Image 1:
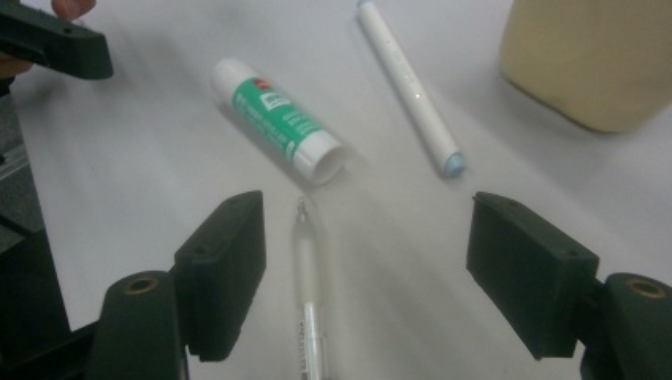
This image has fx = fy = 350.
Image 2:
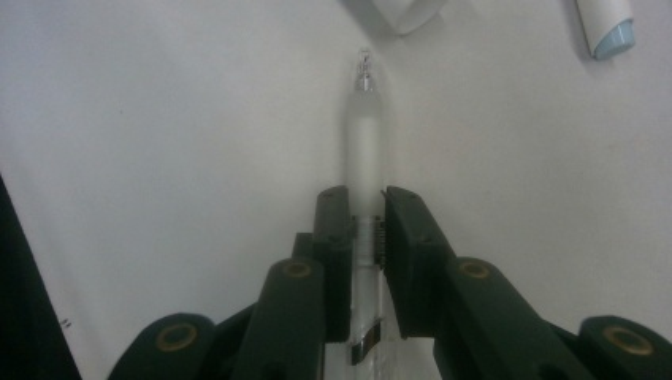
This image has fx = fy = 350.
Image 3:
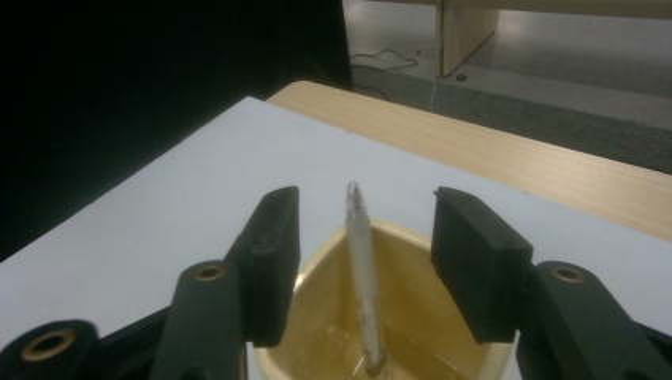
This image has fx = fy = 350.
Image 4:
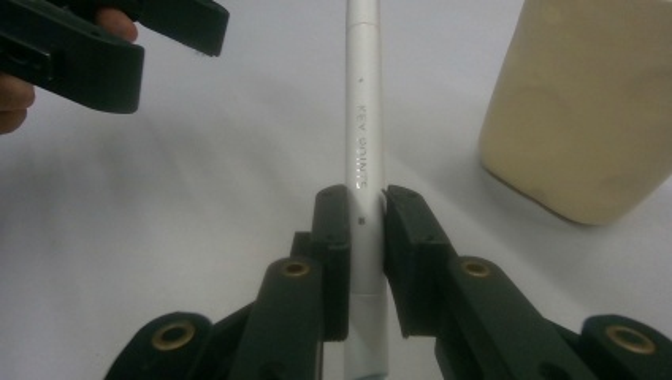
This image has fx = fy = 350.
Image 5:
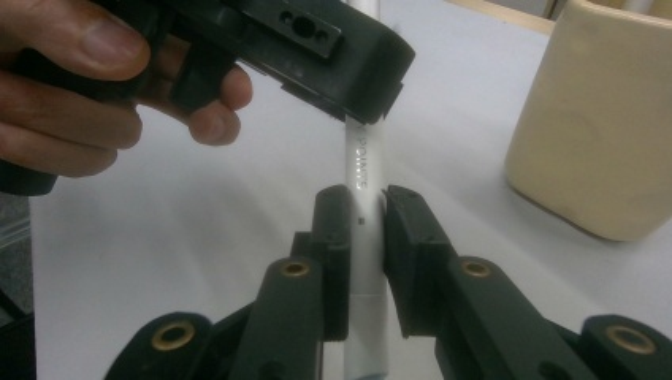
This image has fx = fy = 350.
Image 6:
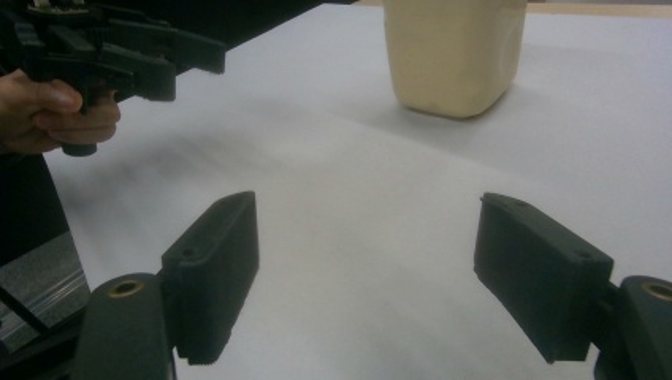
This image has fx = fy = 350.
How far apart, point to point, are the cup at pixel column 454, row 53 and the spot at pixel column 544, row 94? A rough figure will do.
10 cm
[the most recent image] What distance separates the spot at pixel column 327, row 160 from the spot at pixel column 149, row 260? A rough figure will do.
14 cm
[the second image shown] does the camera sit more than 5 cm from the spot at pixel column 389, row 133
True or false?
true
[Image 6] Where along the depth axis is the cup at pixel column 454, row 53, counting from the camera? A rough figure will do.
23 cm
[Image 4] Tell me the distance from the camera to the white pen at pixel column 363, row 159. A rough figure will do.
9 cm
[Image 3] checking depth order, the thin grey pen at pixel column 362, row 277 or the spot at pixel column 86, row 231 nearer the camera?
the thin grey pen at pixel column 362, row 277
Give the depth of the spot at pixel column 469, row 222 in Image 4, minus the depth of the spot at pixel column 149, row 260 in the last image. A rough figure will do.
-4 cm
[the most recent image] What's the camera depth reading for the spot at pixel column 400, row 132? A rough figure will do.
28 cm
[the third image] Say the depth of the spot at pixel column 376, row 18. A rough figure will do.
239 cm
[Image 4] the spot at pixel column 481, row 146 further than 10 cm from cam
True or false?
true
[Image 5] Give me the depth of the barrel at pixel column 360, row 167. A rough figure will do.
9 cm
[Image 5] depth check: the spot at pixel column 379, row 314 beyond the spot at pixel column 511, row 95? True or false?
false
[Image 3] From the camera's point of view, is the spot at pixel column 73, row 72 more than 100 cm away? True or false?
false
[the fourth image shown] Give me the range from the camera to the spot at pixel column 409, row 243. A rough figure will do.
7 cm
